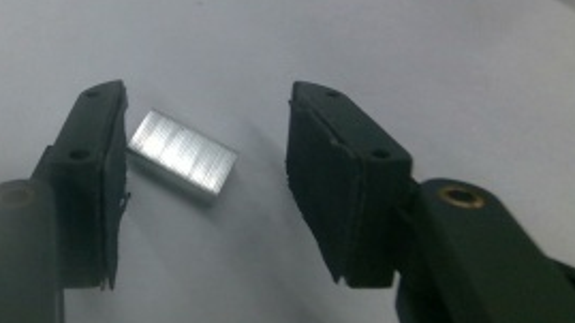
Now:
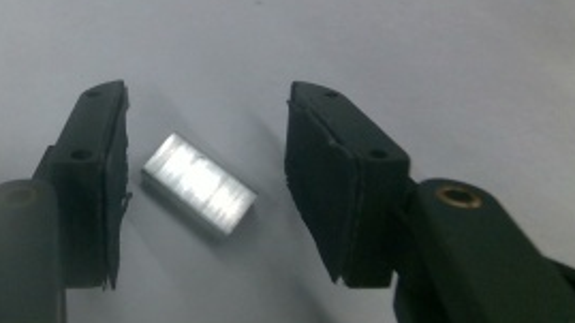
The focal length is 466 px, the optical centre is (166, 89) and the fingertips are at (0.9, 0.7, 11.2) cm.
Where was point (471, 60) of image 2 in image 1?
[405, 48]
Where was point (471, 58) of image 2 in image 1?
[405, 46]
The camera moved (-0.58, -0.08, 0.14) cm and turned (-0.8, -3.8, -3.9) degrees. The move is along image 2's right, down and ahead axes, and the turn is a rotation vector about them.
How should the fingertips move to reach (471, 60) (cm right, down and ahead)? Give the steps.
Same point in image 1: (405, 48)
Lens distortion: small
With the camera's turn undone = (405, 48) rotated by (0.8, 3.8, 3.9) degrees = (448, 58)
Shift in x = 448 - 471 = -23 px
Pixels from centre = 448 - 166 = 282 px
Depth = (focal length * move right - pixels from centre * move ahead) / shift = (466 * (-0.58) - 282 * 0.14) / (-23) = (-270.28 - 39.48) / (-23) = -309.76 / (-23) = 13.5 cm
Right of the camera = (x - centre x) * depth / focal length = (471 - 166) * 13.5 / 466 = 8.8 cm
Down from the camera = (y - centre y) * depth / focal length = (60 - 89) * 13.5 / 466 = -0.8 cm
From the fingertips = (right, down, depth) - fingertips = (8.8, -0.8, 13.5) - (0.9, 0.7, 11.2) = (7.9, -1.5, 2.3) cm
Would closing now pinch that exact spot? no
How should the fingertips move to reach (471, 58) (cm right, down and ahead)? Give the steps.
Same point in image 1: (405, 46)
Lens distortion: small, but the parallax is too slight for a reliable depth
Depth by eye ≈ 12.9 cm
Right of the camera = (x - centre x) * depth / focal length = (471 - 166) * 12.9 / 466 = 8.4 cm
Down from the camera = (y - centre y) * depth / focal length = (58 - 89) * 12.9 / 466 = -0.9 cm
From the fingertips = (right, down, depth) - fingertips = (8.4, -0.9, 12.9) - (0.9, 0.7, 11.2) = (7.5, -1.6, 1.7) cm
Would closing now pinch that exact spot? no
